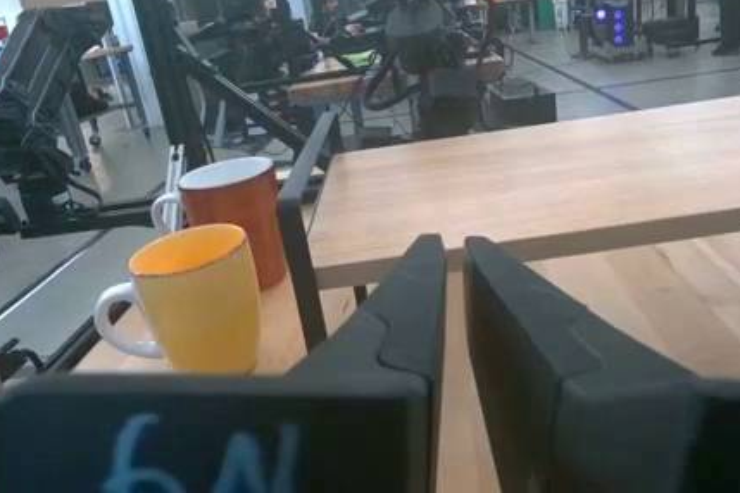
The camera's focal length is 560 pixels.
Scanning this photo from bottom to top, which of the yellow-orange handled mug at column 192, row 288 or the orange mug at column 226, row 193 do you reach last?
the orange mug

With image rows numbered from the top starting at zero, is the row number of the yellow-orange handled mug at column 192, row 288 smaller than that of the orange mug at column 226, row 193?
no

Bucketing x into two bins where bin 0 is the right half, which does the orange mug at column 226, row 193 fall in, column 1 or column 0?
column 1

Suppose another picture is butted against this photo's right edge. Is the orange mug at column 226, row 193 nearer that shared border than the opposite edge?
no

